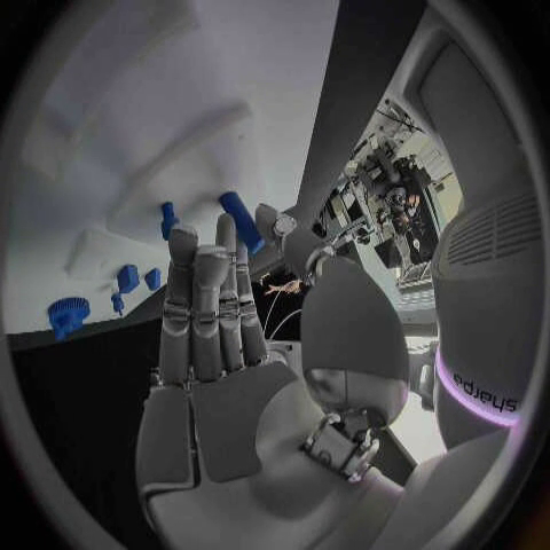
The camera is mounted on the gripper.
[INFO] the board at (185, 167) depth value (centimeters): 7.4
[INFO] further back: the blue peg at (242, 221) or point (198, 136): blue peg at (242, 221)
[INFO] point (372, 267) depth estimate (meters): 2.912
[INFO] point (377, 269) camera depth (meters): 2.881
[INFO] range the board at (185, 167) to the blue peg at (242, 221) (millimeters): 50
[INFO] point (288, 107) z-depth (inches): 2.9
